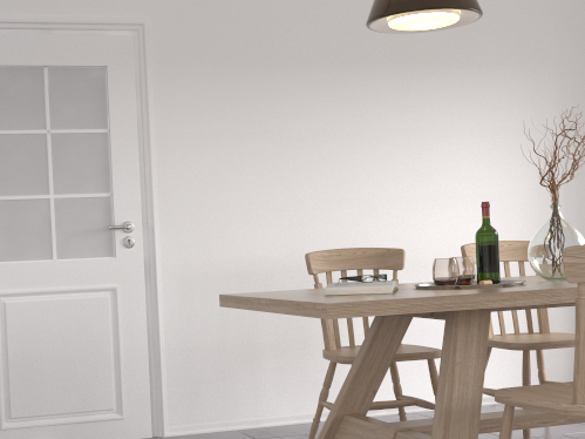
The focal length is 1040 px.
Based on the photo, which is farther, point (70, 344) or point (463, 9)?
point (70, 344)

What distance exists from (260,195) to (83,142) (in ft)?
3.13

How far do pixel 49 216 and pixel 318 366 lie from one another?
161 cm

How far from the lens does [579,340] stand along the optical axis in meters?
2.88

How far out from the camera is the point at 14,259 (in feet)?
16.1

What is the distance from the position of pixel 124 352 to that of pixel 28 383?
497 mm

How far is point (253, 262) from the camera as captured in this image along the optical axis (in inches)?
211

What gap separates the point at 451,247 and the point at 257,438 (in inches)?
62.1

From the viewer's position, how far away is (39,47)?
4968 mm

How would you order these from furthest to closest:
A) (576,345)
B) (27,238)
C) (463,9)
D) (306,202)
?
(306,202) → (27,238) → (463,9) → (576,345)

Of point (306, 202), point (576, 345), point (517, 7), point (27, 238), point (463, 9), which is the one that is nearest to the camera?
point (576, 345)

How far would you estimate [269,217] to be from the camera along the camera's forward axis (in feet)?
17.7

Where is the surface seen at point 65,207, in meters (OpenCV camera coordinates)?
(-1.11, -0.06, 5.00)

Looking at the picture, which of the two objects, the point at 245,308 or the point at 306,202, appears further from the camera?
the point at 306,202

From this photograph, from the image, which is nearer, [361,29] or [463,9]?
[463,9]

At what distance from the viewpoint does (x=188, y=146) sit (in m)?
5.23

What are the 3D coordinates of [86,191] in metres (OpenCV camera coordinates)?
(-1.01, -0.14, 5.05)

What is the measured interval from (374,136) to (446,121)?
44cm

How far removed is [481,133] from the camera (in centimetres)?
589

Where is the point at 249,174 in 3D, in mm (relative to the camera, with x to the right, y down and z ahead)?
(-225, -231, 5357)

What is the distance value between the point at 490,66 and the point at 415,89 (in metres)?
0.48

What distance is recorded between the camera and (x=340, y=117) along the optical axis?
219 inches

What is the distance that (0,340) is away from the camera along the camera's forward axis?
15.9 feet
